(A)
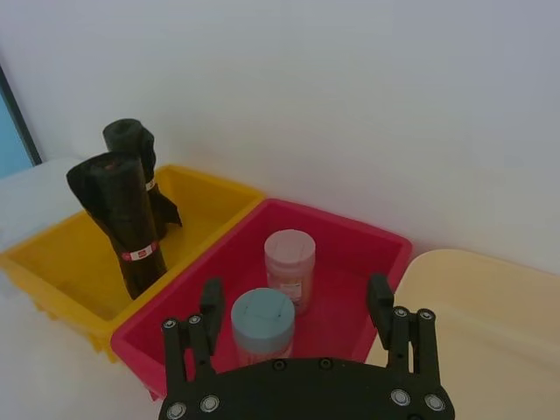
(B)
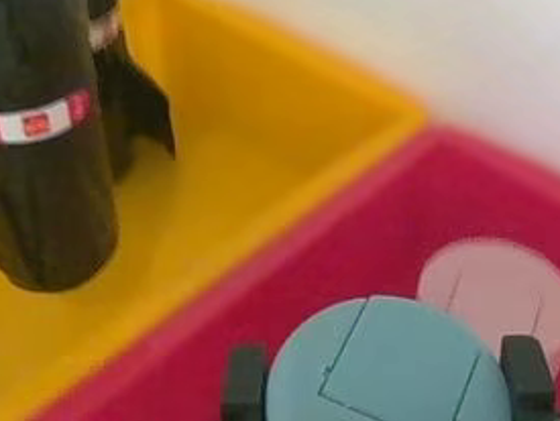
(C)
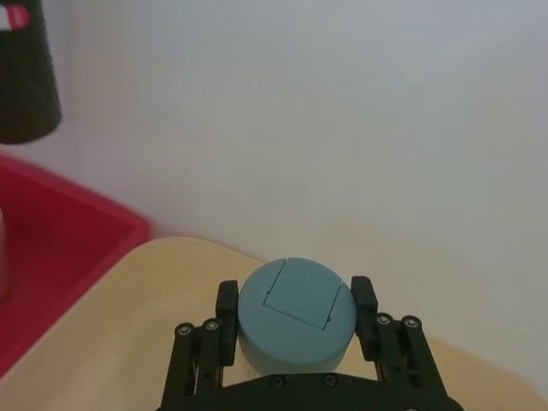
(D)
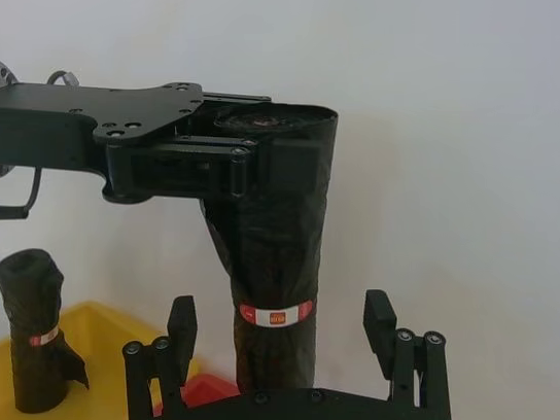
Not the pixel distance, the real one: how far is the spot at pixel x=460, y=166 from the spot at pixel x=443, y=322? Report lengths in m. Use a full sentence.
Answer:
Between the spot at pixel x=460, y=166 and the spot at pixel x=443, y=322, the distance is 0.095 m.
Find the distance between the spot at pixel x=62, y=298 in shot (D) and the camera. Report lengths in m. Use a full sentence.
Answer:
Along the camera's viewing axis, the spot at pixel x=62, y=298 in shot (D) is 0.527 m out.
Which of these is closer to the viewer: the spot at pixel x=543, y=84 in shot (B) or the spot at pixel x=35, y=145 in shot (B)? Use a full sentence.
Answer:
When the spot at pixel x=543, y=84 in shot (B) and the spot at pixel x=35, y=145 in shot (B) are compared by distance to the camera, the closer is the spot at pixel x=35, y=145 in shot (B).
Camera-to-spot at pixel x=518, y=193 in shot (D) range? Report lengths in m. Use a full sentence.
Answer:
The distance from the camera to the spot at pixel x=518, y=193 in shot (D) comes out to 0.208 m.
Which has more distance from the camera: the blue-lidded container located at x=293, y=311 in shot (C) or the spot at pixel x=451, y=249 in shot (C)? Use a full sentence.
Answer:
Of the spot at pixel x=451, y=249 in shot (C) and the blue-lidded container located at x=293, y=311 in shot (C), the more remote from the camera is the spot at pixel x=451, y=249 in shot (C).
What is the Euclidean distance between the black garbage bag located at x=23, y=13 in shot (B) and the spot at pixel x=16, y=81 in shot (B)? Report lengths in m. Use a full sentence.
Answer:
Going straight from the black garbage bag located at x=23, y=13 in shot (B) to the spot at pixel x=16, y=81 in shot (B) covers 0.021 m.
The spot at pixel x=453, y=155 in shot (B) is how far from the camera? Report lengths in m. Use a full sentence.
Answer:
Measured from the camera, the spot at pixel x=453, y=155 in shot (B) is 0.323 m away.
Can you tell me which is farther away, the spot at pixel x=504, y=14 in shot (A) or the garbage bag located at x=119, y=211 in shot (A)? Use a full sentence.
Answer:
Measured from the camera, the farther of the spot at pixel x=504, y=14 in shot (A) and the garbage bag located at x=119, y=211 in shot (A) is the garbage bag located at x=119, y=211 in shot (A).
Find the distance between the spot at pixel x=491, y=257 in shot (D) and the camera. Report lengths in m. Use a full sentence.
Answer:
The depth of the spot at pixel x=491, y=257 in shot (D) is 0.222 m.
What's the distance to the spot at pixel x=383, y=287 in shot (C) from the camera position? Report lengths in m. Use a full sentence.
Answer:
The distance from the camera to the spot at pixel x=383, y=287 in shot (C) comes out to 0.286 m.
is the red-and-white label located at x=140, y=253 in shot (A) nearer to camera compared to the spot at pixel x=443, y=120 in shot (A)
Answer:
No
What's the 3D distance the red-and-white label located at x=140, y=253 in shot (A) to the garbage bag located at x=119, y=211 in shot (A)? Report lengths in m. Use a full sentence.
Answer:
Measured in 3D, the distance from the red-and-white label located at x=140, y=253 in shot (A) to the garbage bag located at x=119, y=211 in shot (A) is 0.054 m.
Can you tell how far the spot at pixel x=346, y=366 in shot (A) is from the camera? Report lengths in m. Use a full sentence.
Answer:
Seen from the camera, the spot at pixel x=346, y=366 in shot (A) lies at a depth of 0.108 m.
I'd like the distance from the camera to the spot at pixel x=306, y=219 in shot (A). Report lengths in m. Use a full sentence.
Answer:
As far as I can tell, the spot at pixel x=306, y=219 in shot (A) is 0.402 m from the camera.
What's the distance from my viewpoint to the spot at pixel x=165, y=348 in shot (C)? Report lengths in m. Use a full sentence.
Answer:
The depth of the spot at pixel x=165, y=348 in shot (C) is 0.319 m.
